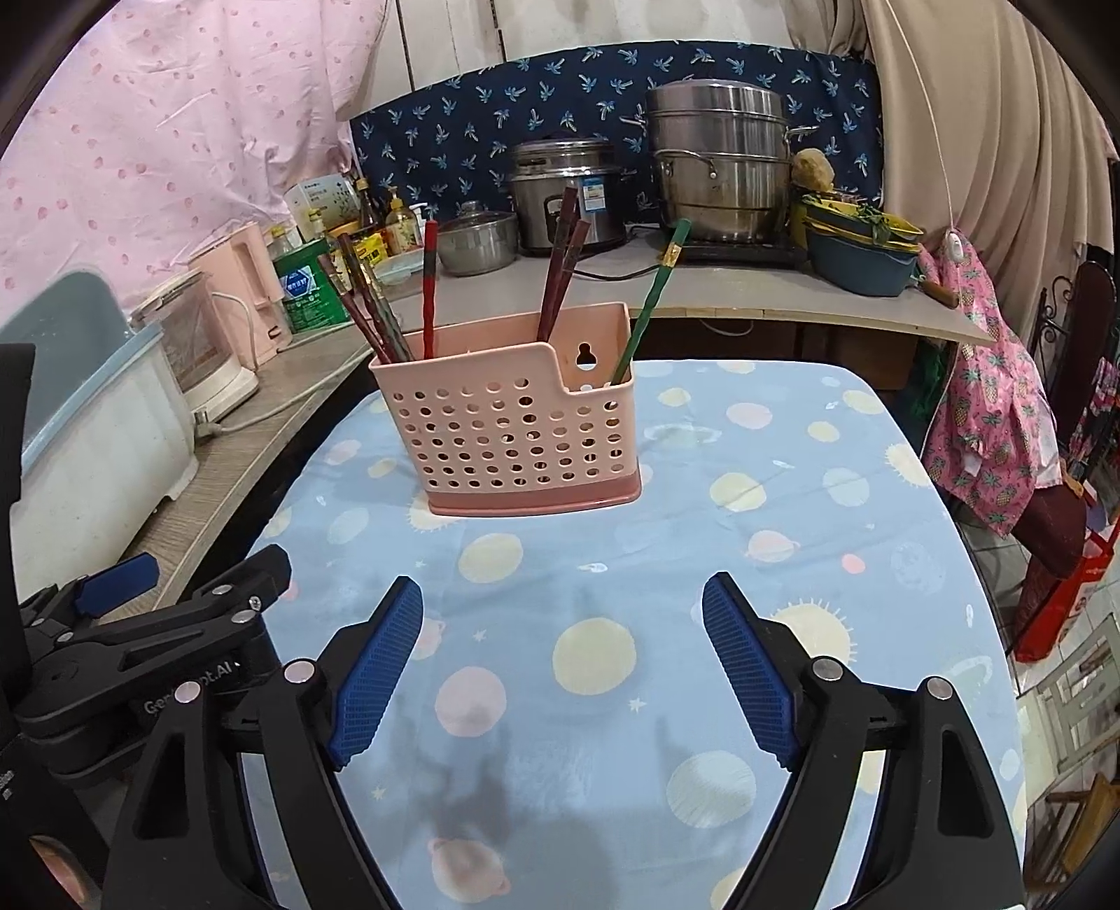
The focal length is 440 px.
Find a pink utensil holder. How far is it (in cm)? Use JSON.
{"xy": [507, 428], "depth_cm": 30.2}
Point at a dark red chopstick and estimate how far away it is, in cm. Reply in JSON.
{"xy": [429, 225], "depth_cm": 24.2}
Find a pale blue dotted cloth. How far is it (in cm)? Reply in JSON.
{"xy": [561, 753], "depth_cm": 20.8}
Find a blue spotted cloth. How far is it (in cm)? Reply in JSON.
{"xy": [441, 143], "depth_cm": 89.7}
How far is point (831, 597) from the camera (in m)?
0.247
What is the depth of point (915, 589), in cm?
23.1
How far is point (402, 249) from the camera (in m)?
0.921
